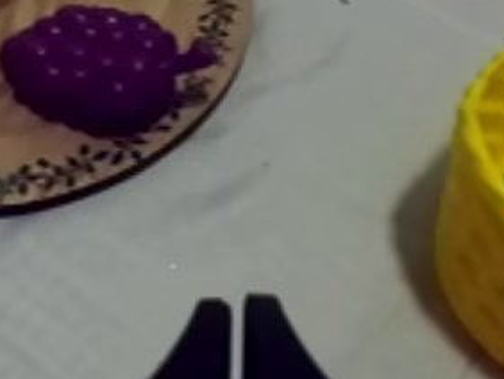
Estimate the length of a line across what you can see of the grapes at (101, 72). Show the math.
True size ≈ 6.4 cm
Endpoints: (81, 131), (124, 9)
Size in the image = √((124 − 81)² + (131 − 9)²) = 129 px
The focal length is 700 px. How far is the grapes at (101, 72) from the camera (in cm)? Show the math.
Distance = focal length × true size / size in the image = 700 × 6.4 / 129 = 34.7 cm
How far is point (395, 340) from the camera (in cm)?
31.4
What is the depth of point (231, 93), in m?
0.385
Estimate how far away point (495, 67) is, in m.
0.272
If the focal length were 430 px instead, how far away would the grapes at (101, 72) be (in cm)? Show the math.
Distance = focal length × true size / size in the image = 430 × 6.4 / 129 = 21.3 cm
